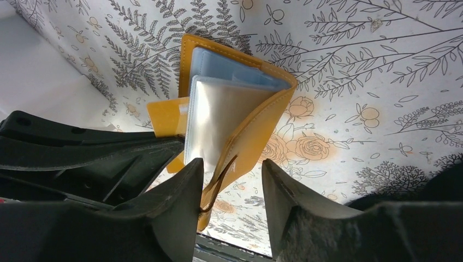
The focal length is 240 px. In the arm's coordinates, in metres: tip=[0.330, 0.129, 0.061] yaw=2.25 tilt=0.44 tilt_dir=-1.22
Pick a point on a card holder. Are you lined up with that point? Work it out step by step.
Card holder: pixel (232, 73)
Going straight down, the gripper lands at: (232, 162)
Offset right in the picture ≈ -0.018 m
Offset up in the picture ≈ 0.039 m
Picture right, in the arm's axes = (cos(yaw), sin(yaw)) = (cos(2.25), sin(2.25)) = (-0.628, 0.778)
Picture up, in the arm's axes = (-sin(yaw), cos(yaw)) = (-0.778, -0.628)
Move = offset right × picture right + offset up × picture up = -0.018 × (-0.628, 0.778) + 0.039 × (-0.778, -0.628) = (-0.019, -0.038) m
Target = tip + move = (0.330, 0.129) + (-0.019, -0.038) = (0.311, 0.091) m
Length of the move = √((-0.019)² + (-0.038)²) = 0.042 m
Lined up (within 0.02 m)? 0.042 ≥ 0.02, so no
